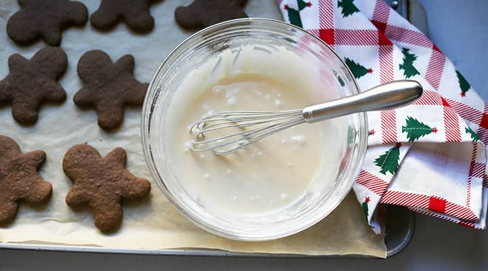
Which has the larger depth value, the glass mixing bowl at [268, 43] or the whisk handle at [367, 100]?
The glass mixing bowl.
What's the distance from my viewpoint to the gingerbread man cookie at [108, 87]? In cm, please.
Approx. 86.6 cm.
How far from the camera would you say the metal whisk at [271, 122] is? In cm, please.
Approx. 81.8 cm.
So is the brown cookie at [102, 183] further from the camera than 60 cm, would you say? Return a boolean.
True
For this image, determine the depth of the surface at [112, 45]. In cm, please.
Approx. 88.7 cm.
The surface at [441, 82] is how far from the camera? In cm, please.
Approx. 84.8 cm.
Estimate depth: the surface at [444, 157]. In cm, please.
Approx. 83.2 cm.
What's the straight distance from the gingerbread man cookie at [108, 87] over to the brown cookie at [102, 183]? In cm, please.
Approx. 10.9 cm.
